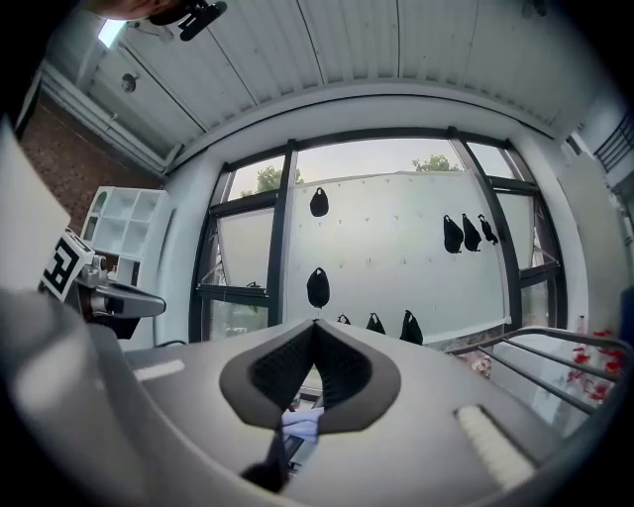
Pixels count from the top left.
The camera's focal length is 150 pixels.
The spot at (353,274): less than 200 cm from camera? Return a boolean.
True
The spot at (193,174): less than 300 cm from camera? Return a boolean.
True
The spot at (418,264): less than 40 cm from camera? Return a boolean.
False
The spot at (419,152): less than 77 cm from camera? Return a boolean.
False
